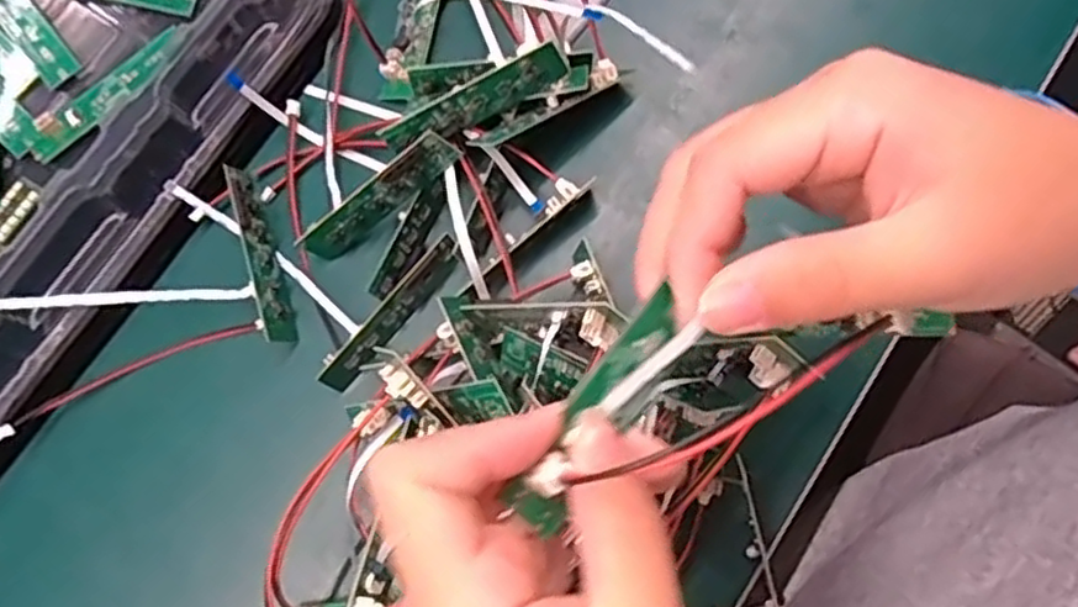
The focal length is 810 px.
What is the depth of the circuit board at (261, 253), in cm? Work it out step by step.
Endpoints: (239, 169), (282, 341)
Real size ~ 8.0 cm
Size in pixels = sqrt((282 - 239)**2 + (341 - 169)**2) = 177 px
Distance = focal length * real size / size in pixels = 810 * 8.0 / 177 = 36.6 cm
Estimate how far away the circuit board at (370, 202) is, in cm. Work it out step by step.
Endpoints: (312, 254), (448, 141)
Real size ~ 7.7 cm
Size in pixels = sqrt((448 - 312)**2 + (254 - 141)**2) = 177 px
Distance = focal length * real size / size in pixels = 810 * 7.7 / 177 = 35.2 cm
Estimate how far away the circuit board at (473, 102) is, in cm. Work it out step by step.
Endpoints: (387, 145), (565, 56)
Real size ~ 8.5 cm
Size in pixels = sqrt((565 - 387)**2 + (145 - 56)**2) = 199 px
Distance = focal length * real size / size in pixels = 810 * 8.5 / 199 = 34.6 cm
